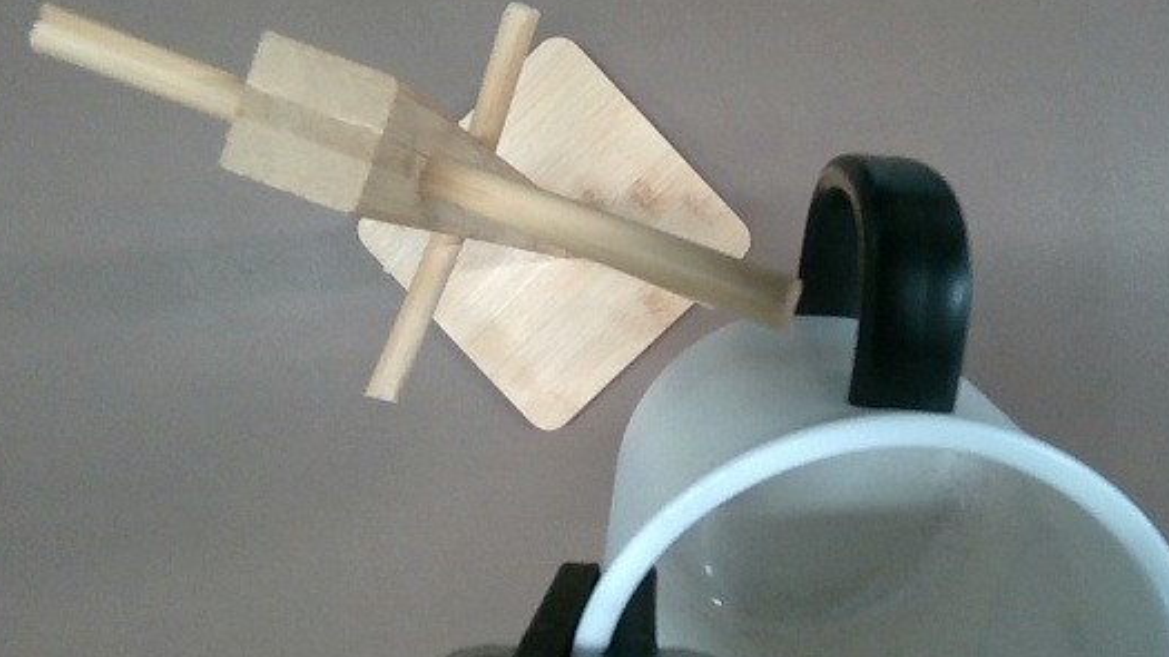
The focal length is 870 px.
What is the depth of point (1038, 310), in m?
0.48
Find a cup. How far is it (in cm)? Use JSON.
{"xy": [847, 524], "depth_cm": 20.0}
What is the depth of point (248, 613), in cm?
49.0
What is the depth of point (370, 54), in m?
0.48
